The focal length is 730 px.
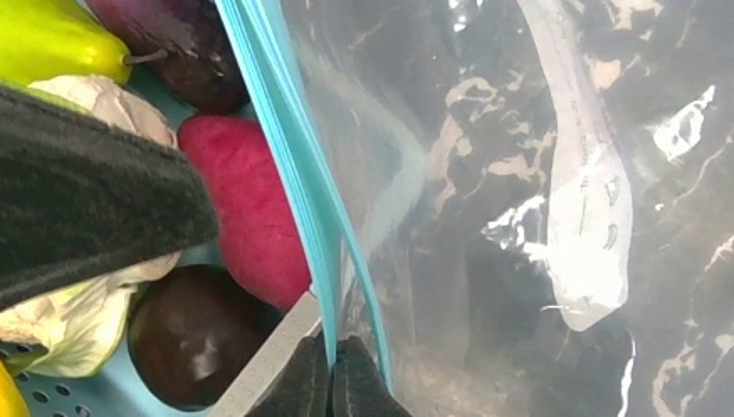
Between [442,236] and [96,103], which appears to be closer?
[96,103]

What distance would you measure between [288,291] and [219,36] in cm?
11.4

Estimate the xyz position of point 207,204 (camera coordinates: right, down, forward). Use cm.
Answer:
(-2.1, 0.0, 9.7)

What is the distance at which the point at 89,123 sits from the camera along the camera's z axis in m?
0.088

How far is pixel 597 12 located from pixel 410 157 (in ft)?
0.329

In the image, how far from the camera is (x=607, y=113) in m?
0.316

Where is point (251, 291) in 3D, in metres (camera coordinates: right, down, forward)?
(-0.048, 0.035, 0.298)

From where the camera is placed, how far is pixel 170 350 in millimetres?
291

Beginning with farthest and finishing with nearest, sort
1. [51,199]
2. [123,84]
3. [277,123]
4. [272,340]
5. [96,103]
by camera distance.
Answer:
[123,84] > [96,103] > [272,340] > [277,123] > [51,199]

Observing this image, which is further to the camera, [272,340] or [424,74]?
[424,74]

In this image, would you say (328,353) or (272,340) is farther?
(272,340)

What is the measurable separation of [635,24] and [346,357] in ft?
0.795

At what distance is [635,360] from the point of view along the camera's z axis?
0.304 metres

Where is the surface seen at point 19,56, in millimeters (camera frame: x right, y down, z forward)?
(-147, -64, 306)

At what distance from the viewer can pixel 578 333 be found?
31.1 cm

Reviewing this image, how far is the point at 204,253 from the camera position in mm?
330

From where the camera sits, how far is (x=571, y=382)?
310 millimetres

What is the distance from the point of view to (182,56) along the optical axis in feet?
1.027

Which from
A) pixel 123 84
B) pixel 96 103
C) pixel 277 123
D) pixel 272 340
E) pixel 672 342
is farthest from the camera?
pixel 123 84

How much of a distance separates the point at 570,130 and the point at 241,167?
14.1cm

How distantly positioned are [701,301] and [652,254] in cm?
2.7

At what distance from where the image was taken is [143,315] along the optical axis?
299mm

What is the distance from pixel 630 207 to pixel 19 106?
272 mm
